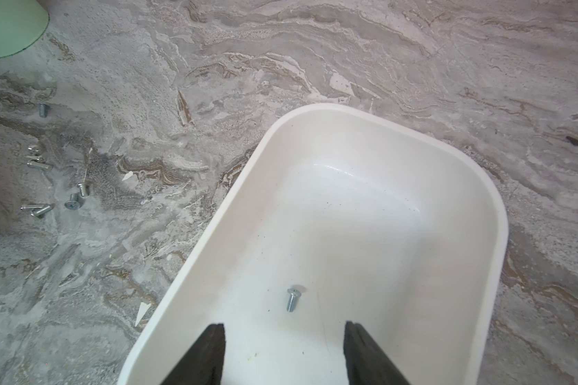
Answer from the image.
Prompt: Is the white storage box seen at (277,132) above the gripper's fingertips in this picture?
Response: yes

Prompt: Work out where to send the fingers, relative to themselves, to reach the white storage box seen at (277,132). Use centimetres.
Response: left 0.9 centimeters, up 5.4 centimeters and forward 11.9 centimeters

